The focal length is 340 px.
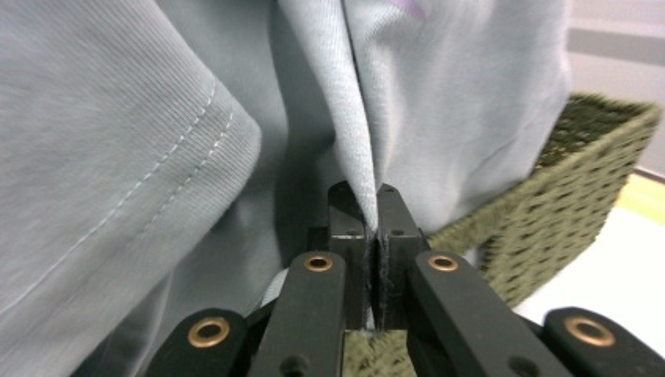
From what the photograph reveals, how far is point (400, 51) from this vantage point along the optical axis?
0.280 feet

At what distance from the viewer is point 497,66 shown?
12.8cm

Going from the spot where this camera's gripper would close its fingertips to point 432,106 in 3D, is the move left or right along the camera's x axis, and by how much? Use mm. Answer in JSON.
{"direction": "right", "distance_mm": 28}

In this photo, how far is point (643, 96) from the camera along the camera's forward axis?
108.1 cm

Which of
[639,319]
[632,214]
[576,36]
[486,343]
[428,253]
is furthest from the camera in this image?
[576,36]

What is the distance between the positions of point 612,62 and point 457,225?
1.37 meters

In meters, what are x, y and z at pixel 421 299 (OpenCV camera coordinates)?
(0.018, 0.022, 0.068)

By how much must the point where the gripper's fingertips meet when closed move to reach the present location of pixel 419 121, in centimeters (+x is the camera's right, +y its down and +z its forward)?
(2.3, -3.3, 1.1)

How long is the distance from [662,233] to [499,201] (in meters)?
0.23

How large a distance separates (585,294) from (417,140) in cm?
21.4

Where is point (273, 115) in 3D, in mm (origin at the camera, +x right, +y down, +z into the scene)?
(-19, -25, 114)

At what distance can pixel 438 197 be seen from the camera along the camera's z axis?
0.460ft

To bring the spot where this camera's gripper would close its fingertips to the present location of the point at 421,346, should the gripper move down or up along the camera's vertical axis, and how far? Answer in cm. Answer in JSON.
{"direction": "down", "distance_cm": 2.5}

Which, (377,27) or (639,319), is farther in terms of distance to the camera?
(639,319)

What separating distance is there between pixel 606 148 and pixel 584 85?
4.264ft

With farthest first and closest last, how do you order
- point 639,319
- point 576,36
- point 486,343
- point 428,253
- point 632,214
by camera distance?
point 576,36
point 632,214
point 639,319
point 428,253
point 486,343

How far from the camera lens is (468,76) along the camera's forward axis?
0.13 meters

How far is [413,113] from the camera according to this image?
0.12 meters

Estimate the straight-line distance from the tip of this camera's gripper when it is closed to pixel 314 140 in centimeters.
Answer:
3.2

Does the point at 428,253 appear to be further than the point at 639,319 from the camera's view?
No

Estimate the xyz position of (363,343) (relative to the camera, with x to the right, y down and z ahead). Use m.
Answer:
(0.014, 0.065, 0.144)

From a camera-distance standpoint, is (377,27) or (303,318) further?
(377,27)

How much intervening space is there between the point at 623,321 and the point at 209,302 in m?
0.26

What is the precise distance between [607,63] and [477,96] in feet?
4.49

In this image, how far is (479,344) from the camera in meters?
0.05

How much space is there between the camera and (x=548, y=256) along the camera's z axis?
22.3 centimetres

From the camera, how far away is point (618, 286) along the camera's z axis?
0.24 meters
